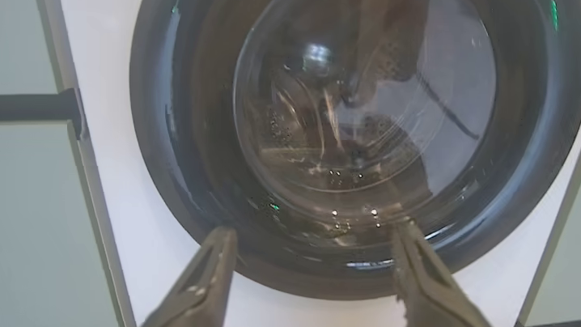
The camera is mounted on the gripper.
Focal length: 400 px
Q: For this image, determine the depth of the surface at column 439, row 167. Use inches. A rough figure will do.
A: 19 inches from the camera.
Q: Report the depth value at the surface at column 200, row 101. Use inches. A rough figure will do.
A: Roughly 16 inches.
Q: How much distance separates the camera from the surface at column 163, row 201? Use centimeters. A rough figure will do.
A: Its depth is about 44 centimeters.
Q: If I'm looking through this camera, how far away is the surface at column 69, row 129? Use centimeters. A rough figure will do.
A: I'd estimate 44 centimeters.
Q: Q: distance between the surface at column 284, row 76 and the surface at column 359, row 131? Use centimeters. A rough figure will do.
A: Looks like 11 centimeters.
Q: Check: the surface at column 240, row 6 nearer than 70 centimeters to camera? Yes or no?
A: Yes
